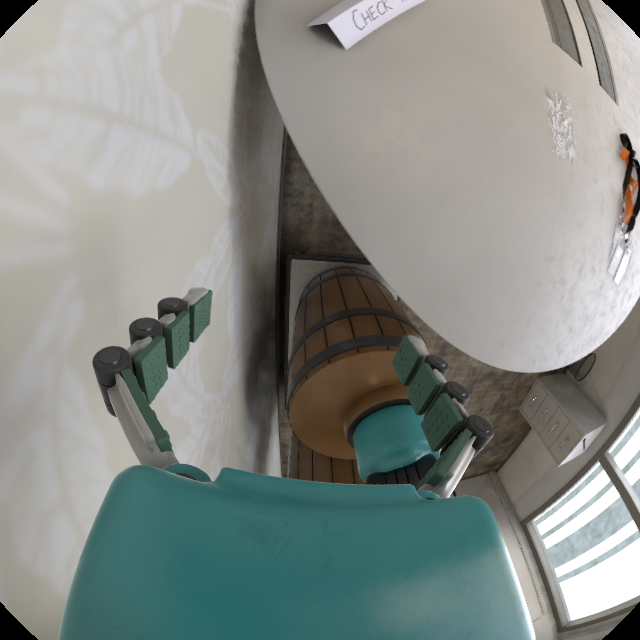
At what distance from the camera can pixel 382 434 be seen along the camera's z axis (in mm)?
411

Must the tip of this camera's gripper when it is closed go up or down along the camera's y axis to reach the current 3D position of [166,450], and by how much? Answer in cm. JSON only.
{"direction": "down", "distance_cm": 2.9}

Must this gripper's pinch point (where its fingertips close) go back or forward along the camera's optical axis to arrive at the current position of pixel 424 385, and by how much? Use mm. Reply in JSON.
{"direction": "back", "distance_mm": 30}

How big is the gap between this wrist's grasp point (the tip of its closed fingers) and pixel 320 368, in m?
0.328

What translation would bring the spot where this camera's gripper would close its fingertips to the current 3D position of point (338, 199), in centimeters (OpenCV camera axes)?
(3.3, -17.5, 18.4)

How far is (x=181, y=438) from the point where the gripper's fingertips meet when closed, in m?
0.220

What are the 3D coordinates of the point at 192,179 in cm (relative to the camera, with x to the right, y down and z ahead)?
(-14.0, -15.5, 23.0)

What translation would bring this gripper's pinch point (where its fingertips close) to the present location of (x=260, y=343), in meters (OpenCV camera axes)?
(-0.179, 0.068, 0.637)

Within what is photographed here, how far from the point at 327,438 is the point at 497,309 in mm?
467

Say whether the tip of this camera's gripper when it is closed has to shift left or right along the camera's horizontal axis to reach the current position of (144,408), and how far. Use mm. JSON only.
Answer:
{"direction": "left", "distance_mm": 42}

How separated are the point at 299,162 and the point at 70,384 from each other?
1072 millimetres

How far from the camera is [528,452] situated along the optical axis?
5.907 feet

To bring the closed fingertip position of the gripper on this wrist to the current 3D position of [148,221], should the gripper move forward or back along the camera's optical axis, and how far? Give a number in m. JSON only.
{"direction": "forward", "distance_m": 0.019}

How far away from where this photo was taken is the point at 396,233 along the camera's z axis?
0.356 m

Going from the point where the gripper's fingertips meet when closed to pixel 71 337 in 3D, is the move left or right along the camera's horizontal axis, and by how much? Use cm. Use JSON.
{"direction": "left", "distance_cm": 13.5}

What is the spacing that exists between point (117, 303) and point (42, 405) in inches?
3.59

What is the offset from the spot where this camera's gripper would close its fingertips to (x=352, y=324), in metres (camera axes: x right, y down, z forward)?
(0.075, 0.004, 0.385)

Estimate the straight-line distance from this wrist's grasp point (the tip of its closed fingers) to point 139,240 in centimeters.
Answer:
15.1

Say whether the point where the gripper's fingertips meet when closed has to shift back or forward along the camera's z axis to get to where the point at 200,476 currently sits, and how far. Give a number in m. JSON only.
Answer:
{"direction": "back", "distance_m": 0.103}

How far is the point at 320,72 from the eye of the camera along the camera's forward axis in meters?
0.242
